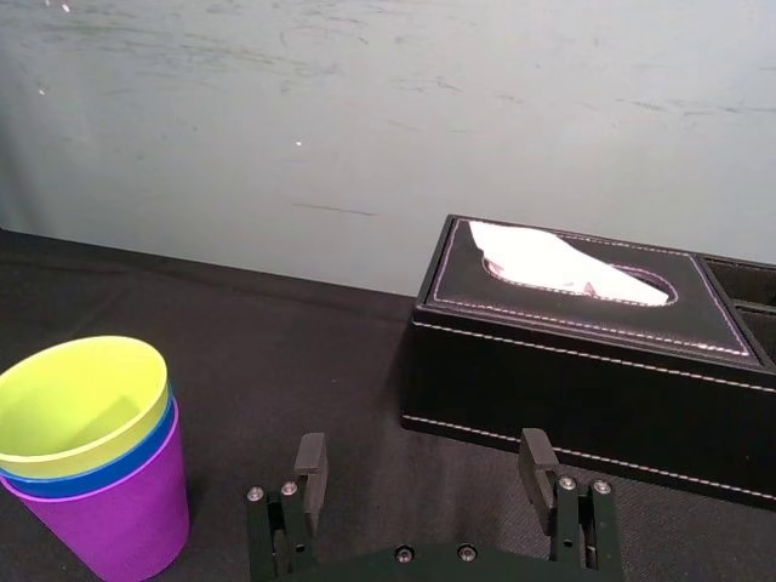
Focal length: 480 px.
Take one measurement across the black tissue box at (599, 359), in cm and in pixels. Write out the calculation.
Physical size ≈ 15.0 cm
Endpoints: (580, 464), (621, 241)
Size in the image = √((621 - 580)² + (464 - 241)²) = 227 px
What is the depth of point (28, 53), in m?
0.67
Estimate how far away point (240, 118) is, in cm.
64.6
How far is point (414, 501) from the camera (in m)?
0.26
